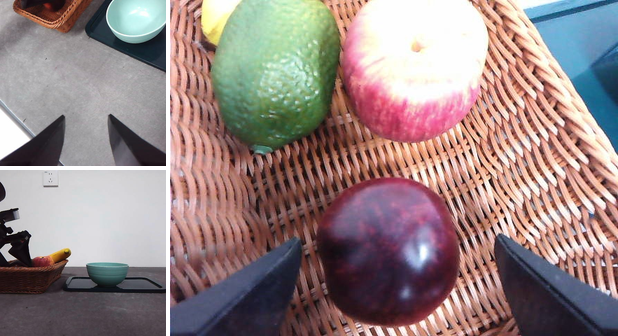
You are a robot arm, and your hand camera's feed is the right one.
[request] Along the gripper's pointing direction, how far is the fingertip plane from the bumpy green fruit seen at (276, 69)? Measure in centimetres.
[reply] Still 4.1 cm.
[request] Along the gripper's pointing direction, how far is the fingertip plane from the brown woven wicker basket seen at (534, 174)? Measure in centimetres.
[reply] Still 5.0 cm.
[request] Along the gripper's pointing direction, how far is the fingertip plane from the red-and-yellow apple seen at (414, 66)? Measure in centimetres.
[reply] Still 3.4 cm.
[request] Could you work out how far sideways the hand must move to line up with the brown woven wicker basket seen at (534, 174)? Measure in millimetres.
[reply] 70 mm right, approximately.
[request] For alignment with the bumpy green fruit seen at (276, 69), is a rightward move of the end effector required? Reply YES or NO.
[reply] NO
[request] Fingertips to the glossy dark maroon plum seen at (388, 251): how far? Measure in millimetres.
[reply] roughly 14 mm
